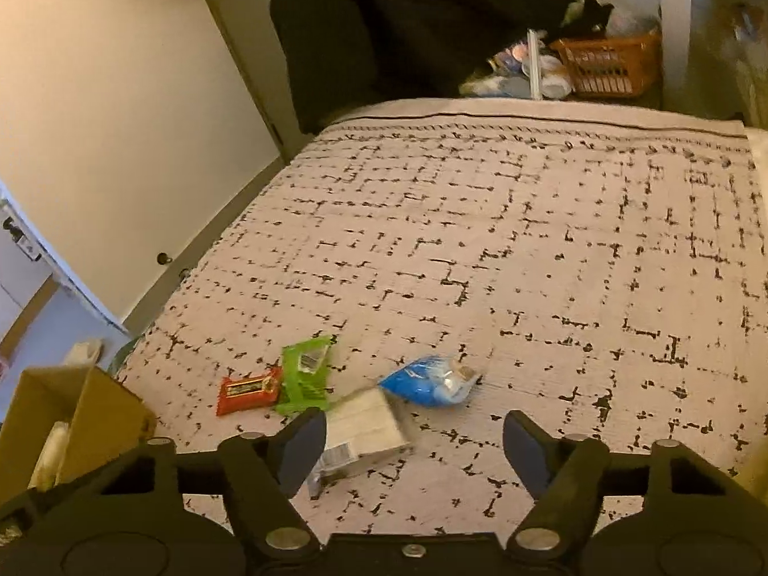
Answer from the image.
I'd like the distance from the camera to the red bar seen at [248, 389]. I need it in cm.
31 cm.
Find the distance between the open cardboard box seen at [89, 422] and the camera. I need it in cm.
26 cm.
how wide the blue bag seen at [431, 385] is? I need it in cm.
3 cm.
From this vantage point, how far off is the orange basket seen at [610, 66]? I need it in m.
0.43 m.
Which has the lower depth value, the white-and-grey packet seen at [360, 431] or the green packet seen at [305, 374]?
The white-and-grey packet.
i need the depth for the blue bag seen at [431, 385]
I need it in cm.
25 cm.
